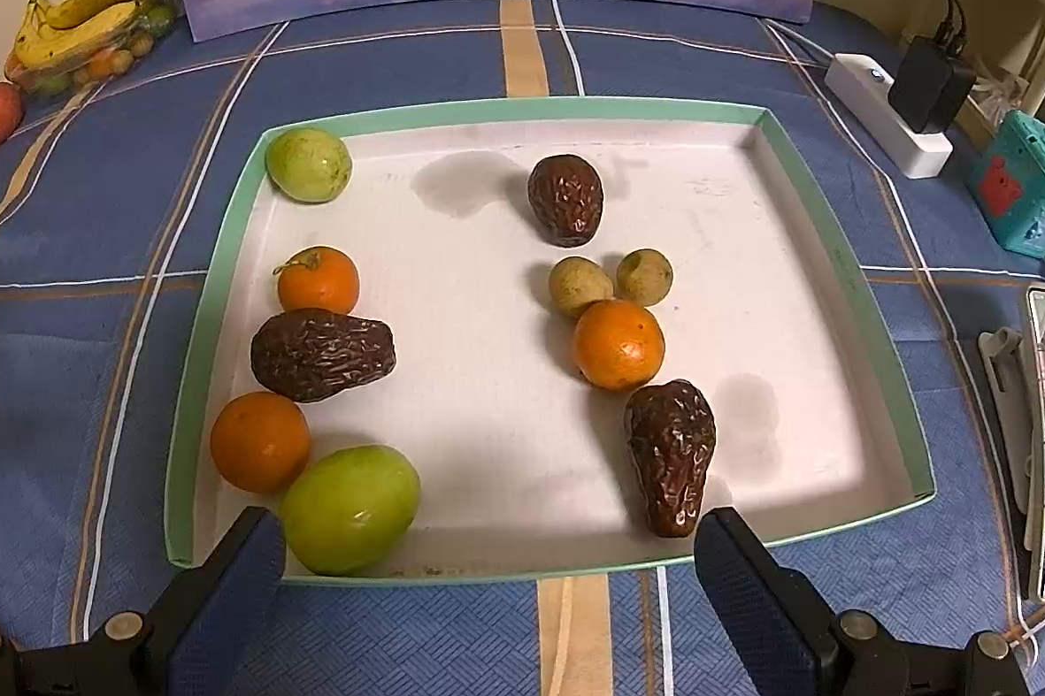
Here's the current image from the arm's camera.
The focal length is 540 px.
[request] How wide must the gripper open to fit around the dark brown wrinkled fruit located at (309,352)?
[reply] 34mm
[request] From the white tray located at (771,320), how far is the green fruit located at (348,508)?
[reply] 197mm
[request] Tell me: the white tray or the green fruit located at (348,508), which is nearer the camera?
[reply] The green fruit
